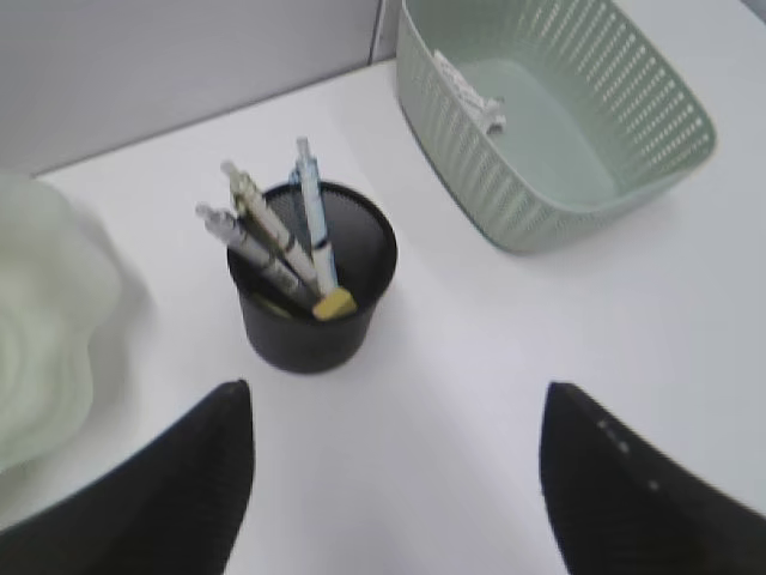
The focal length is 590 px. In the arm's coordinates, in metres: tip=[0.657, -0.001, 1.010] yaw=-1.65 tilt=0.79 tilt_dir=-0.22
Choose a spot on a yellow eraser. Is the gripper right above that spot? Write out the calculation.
Yellow eraser: pixel (341, 298)
Spot straight below the gripper: (329, 488)
Error right in the picture ≈ 0.000 m
Error up in the picture ≈ 0.096 m
Picture right, in the arm's axes = (cos(yaw), sin(yaw)) = (cos(-1.65), sin(-1.65)) = (-0.079, -0.997)
Picture up, in the arm's axes = (-sin(yaw), cos(yaw)) = (0.997, -0.079)
Move = error right · picture right + error up · picture up = 0.000 · (-0.079, -0.997) + 0.096 · (0.997, -0.079) = (0.096, -0.008) m
Target = tip + move = (0.657, -0.001) + (0.096, -0.008) = (0.753, -0.009) m
Distance to move = √(0.096² + (-0.008)²) = 0.096 m
Lined up (within 0.02 m)? 0.096 ≥ 0.02, so no
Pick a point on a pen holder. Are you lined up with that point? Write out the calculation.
Pen holder: pixel (302, 344)
Spot straight below the gripper: (329, 488)
Error right in the picture ≈ -0.019 m
Error up in the picture ≈ 0.066 m
Picture right, in the arm's axes = (cos(yaw), sin(yaw)) = (cos(-1.65), sin(-1.65)) = (-0.079, -0.997)
Picture up, in the arm's axes = (-sin(yaw), cos(yaw)) = (0.997, -0.079)
Move = error right · picture right + error up · picture up = -0.019 · (-0.079, -0.997) + 0.066 · (0.997, -0.079) = (0.067, 0.014) m
Target = tip + move = (0.657, -0.001) + (0.067, 0.014) = (0.724, 0.013) m
Distance to move = √(0.067² + 0.014²) = 0.068 m
Lined up (within 0.02 m)? 0.068 ≥ 0.02, so no
